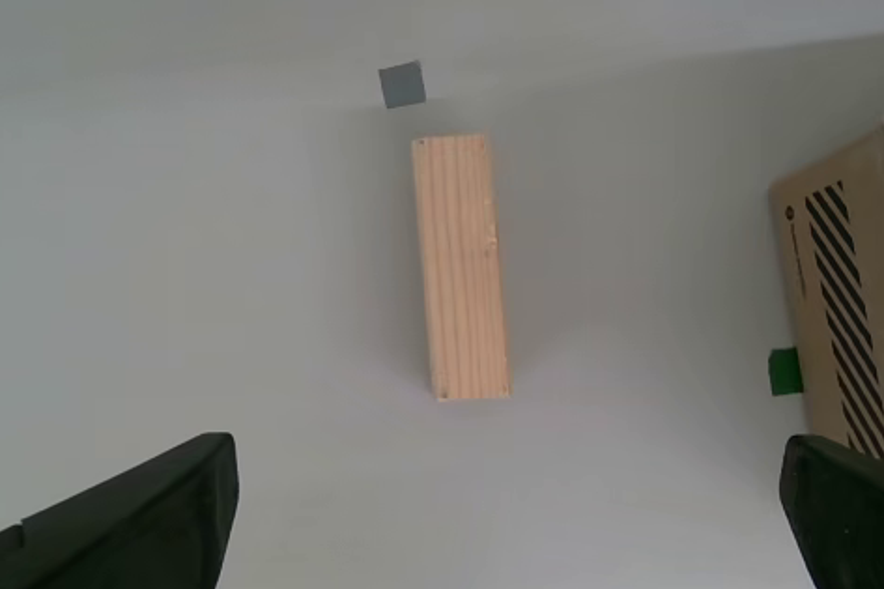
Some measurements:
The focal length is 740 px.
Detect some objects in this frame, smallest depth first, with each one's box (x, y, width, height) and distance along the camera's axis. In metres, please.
1. wooden block: [413, 135, 99, 265]; 0.344 m
2. green tape piece: [768, 348, 36, 48]; 0.404 m
3. gray tape piece: [379, 62, 47, 46]; 0.407 m

